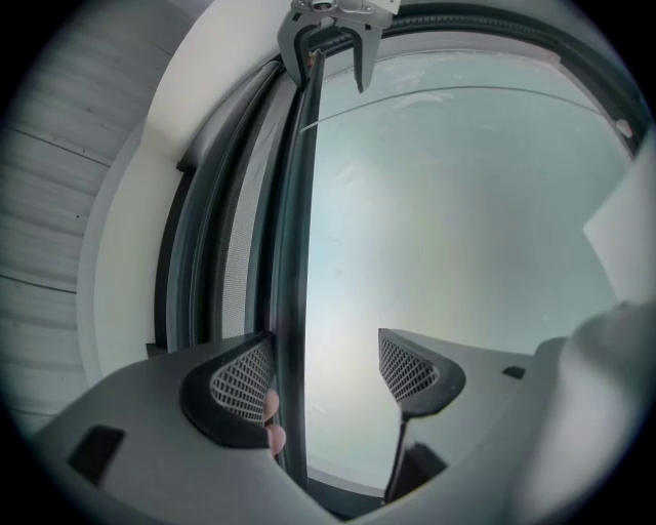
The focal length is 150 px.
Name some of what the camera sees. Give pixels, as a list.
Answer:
- bar (291, 256)

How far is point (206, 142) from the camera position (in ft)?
1.471

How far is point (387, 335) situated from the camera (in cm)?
8.4

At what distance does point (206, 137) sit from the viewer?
17.05 inches
